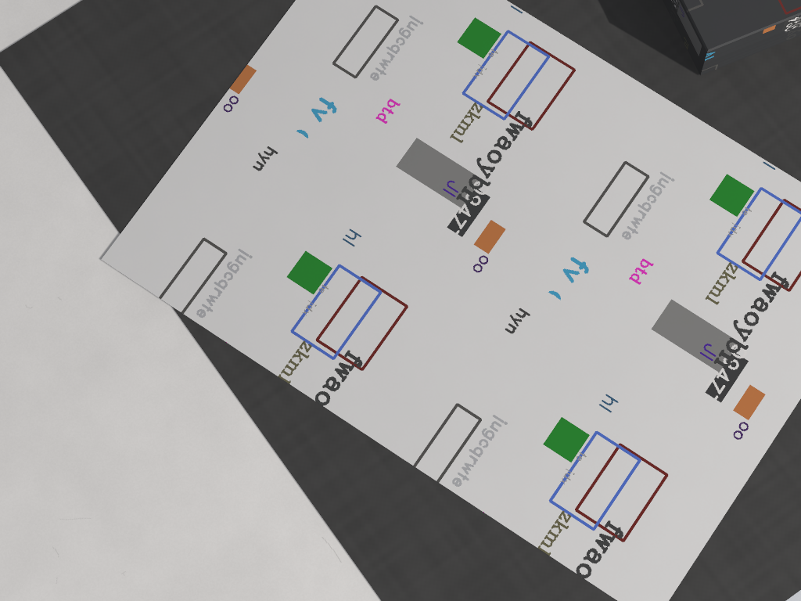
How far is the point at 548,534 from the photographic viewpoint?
109.7 centimetres

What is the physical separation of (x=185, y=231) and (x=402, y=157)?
0.105 metres

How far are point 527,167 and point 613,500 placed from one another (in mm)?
160

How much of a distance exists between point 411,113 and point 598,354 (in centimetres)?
14.3

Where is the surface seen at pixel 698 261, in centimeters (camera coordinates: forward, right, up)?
(113.4, 13.5, 1.8)

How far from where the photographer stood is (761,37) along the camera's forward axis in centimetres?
114.6

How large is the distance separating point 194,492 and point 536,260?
0.612 feet

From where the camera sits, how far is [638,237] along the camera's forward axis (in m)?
1.137

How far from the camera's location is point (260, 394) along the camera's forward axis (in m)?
1.116

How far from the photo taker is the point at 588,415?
1.112 meters

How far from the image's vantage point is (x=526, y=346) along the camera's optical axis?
112.2 cm

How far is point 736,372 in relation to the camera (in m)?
1.118

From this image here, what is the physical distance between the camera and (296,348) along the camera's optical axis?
1.122 metres

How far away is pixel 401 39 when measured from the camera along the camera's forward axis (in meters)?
1.166

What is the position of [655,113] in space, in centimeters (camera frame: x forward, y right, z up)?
(115.5, 11.8, 8.6)

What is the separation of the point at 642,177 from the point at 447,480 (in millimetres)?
168

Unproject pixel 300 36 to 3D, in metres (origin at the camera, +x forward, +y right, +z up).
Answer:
(1.167, -0.047, 0.123)

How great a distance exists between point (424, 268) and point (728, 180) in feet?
0.479
